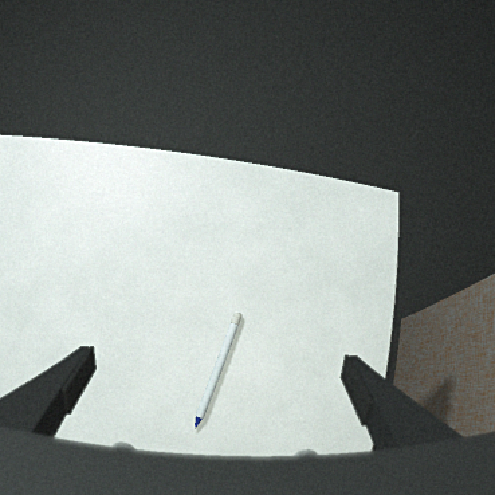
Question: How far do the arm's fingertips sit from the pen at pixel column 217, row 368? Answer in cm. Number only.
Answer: 27.8

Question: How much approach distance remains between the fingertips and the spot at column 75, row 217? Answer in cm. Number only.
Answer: 35.0

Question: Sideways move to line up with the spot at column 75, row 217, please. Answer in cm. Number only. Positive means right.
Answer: -19.2

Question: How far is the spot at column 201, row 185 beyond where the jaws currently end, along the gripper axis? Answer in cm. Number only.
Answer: 37.0

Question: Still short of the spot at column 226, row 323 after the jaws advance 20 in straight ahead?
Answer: no

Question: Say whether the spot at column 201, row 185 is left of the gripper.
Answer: yes

